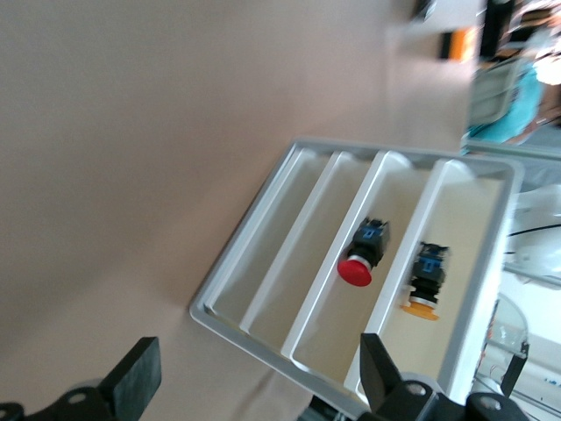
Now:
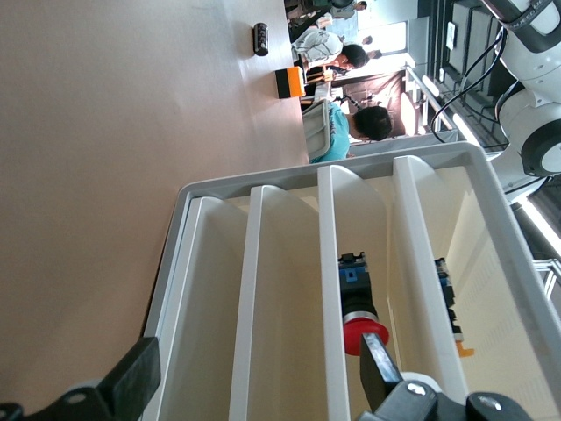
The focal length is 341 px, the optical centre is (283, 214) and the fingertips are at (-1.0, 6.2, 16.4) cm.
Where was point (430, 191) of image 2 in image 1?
[460, 193]
